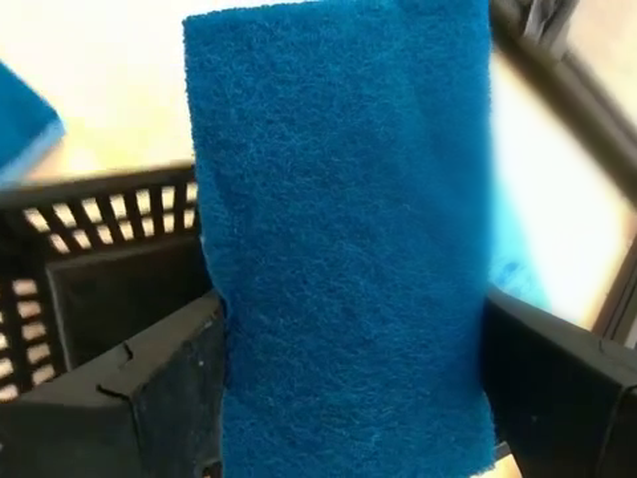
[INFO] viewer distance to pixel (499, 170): 228mm
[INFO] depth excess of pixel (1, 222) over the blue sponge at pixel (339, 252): 30mm
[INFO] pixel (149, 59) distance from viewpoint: 169mm
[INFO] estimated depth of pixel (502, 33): 231mm
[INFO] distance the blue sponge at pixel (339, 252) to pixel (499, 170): 175mm
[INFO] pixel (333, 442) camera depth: 91mm
